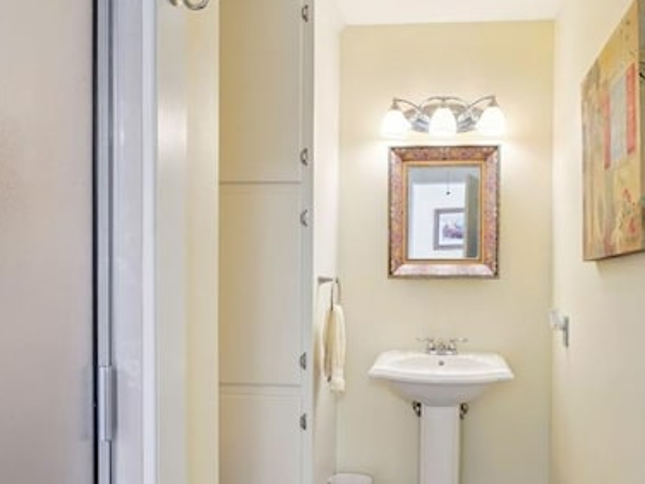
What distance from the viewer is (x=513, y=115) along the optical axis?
2809mm

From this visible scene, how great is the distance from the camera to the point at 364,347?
289 centimetres

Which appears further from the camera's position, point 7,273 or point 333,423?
point 333,423

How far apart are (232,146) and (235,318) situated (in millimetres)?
732

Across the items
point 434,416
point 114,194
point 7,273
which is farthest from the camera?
point 434,416

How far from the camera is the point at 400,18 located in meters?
2.86

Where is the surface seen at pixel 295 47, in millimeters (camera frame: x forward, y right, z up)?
(2460, -98, 812)

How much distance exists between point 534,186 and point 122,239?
2198 mm

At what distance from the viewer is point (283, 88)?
2466 millimetres

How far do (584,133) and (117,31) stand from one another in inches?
61.2

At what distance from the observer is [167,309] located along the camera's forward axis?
47.0 inches

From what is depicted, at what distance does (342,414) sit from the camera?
2917 mm

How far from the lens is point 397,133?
287 cm

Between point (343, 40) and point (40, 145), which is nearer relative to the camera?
point (40, 145)

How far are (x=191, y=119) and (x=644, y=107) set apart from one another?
3.58 feet

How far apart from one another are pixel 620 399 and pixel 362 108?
1.95m

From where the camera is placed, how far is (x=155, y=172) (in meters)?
1.17

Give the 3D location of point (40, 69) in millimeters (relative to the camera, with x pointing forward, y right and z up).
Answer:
(1022, -455, 280)

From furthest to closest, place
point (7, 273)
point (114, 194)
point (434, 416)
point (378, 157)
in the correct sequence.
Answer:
1. point (378, 157)
2. point (434, 416)
3. point (114, 194)
4. point (7, 273)

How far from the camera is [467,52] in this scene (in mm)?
2878

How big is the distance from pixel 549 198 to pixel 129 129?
2200mm

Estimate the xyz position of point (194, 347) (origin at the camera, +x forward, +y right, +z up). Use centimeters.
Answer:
(137, -30, -25)

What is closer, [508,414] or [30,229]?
[30,229]
